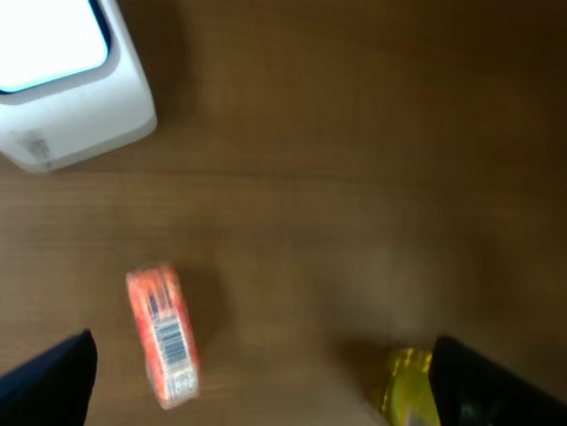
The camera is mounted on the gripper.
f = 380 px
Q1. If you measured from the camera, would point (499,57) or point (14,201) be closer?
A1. point (14,201)

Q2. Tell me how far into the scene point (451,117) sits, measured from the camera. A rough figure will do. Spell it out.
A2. fourteen inches

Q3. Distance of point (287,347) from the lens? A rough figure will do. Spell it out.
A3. eleven inches

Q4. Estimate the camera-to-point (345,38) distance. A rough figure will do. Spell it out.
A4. thirteen inches

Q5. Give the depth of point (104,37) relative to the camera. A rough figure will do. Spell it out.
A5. eight inches

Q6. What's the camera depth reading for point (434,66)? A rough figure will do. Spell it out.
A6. fourteen inches

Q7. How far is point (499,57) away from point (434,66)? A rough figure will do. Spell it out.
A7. three inches

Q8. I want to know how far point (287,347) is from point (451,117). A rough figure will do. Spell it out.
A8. ten inches

